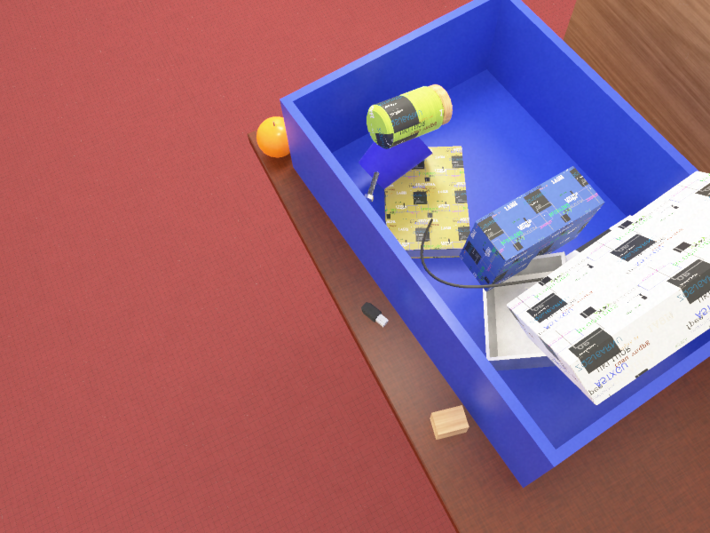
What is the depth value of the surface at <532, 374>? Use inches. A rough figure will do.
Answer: about 37 inches
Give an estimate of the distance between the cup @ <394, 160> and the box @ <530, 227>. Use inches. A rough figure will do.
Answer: about 10 inches
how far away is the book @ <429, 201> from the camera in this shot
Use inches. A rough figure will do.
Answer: about 40 inches
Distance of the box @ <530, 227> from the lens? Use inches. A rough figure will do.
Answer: about 33 inches
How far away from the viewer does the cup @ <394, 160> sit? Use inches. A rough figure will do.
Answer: about 39 inches
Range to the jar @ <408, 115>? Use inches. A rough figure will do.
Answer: about 36 inches
